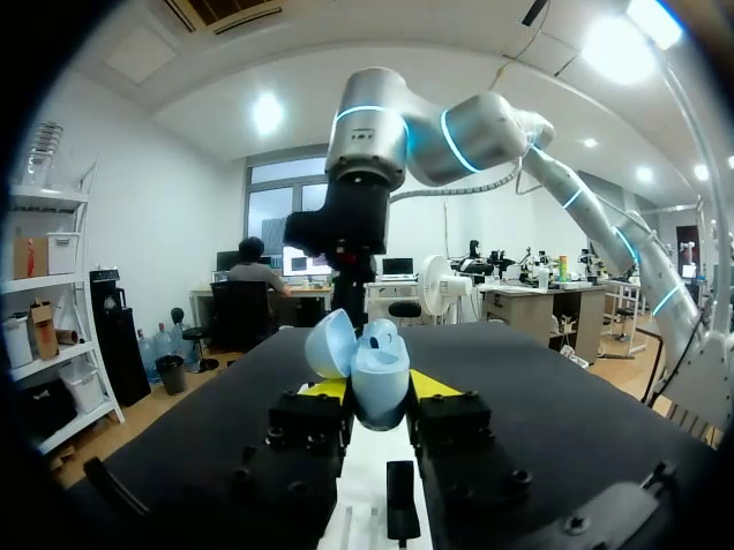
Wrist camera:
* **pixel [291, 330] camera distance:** 70 cm
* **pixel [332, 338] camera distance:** 11 cm
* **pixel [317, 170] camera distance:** 298 cm
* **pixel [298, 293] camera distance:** 207 cm
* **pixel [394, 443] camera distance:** 21 cm
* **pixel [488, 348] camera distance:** 46 cm
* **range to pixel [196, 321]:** 216 cm
